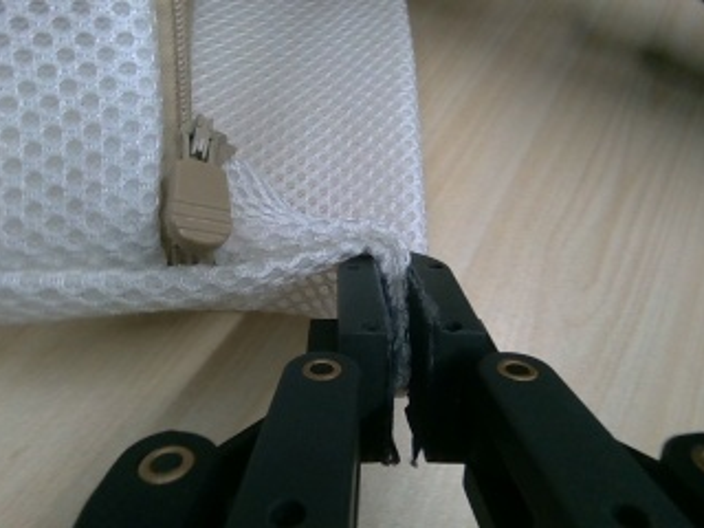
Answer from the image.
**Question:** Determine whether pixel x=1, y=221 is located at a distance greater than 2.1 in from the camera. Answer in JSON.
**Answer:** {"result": true}

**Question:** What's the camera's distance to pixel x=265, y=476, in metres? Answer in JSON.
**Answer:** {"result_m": 0.050}

